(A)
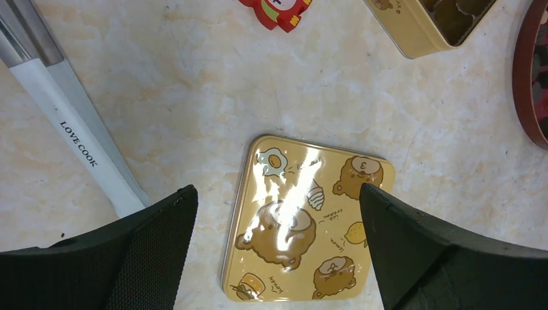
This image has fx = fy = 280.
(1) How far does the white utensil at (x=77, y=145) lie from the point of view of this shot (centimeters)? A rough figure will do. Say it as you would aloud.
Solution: twenty-one centimetres
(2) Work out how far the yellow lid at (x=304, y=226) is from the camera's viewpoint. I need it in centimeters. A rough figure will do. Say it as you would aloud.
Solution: thirty-one centimetres
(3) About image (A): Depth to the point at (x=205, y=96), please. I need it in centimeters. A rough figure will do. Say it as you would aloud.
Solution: twenty-seven centimetres
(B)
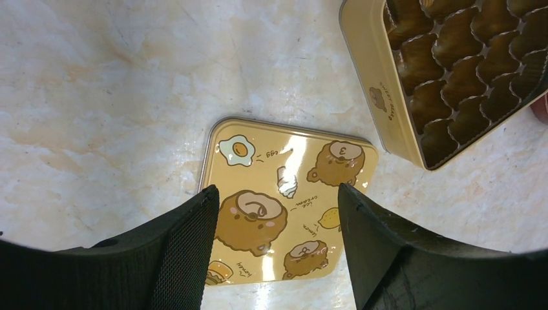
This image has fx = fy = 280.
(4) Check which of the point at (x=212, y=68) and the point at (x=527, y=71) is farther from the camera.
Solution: the point at (x=527, y=71)
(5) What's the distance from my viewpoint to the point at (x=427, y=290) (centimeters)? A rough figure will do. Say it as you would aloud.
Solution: seven centimetres
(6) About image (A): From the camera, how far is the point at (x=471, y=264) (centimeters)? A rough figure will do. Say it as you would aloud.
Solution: seven centimetres
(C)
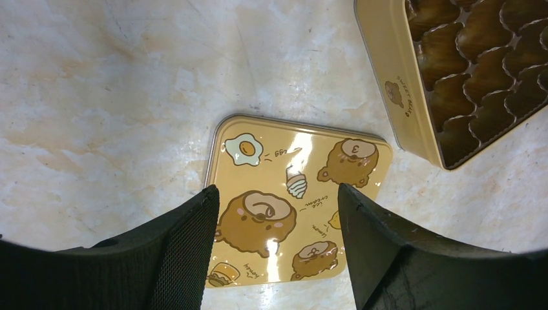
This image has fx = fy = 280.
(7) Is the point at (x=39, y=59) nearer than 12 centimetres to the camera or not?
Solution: no
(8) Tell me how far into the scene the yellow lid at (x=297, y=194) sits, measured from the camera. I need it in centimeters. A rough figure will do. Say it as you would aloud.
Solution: twenty-seven centimetres
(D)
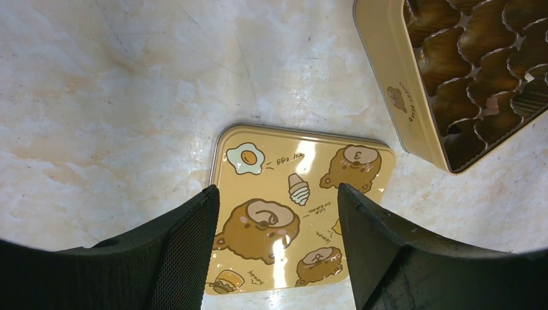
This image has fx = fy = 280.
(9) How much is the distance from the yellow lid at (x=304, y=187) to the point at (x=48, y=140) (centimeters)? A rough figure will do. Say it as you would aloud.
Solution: twenty-one centimetres
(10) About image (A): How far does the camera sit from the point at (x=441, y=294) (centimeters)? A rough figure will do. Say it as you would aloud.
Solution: eight centimetres
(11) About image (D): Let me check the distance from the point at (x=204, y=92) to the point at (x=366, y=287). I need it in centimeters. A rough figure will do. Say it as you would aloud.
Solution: eighteen centimetres
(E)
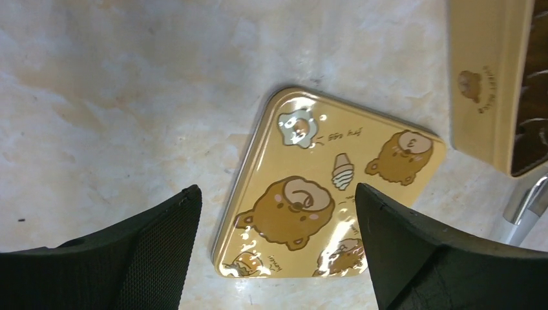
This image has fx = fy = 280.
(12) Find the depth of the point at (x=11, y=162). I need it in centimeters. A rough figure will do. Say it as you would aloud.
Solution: seventeen centimetres
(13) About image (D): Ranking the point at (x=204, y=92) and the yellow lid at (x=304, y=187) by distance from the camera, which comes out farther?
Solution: the yellow lid at (x=304, y=187)
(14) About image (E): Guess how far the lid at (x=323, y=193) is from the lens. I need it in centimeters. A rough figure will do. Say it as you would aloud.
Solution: twenty-four centimetres
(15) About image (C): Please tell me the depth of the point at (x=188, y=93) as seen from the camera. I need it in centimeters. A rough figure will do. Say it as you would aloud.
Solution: twenty-two centimetres
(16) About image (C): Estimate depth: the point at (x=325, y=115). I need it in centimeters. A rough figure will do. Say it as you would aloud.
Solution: twenty-six centimetres
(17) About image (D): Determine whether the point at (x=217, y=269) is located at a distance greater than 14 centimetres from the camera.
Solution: yes
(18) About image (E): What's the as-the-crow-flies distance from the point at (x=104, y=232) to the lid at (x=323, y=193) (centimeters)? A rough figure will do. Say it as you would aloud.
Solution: nineteen centimetres
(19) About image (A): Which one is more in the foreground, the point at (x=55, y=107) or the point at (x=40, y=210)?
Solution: the point at (x=55, y=107)
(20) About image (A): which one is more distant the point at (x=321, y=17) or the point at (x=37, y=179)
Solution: the point at (x=321, y=17)
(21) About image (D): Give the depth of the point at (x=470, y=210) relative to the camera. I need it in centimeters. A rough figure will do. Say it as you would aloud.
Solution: thirty-nine centimetres
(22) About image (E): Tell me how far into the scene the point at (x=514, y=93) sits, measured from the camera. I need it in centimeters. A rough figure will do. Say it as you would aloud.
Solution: nineteen centimetres
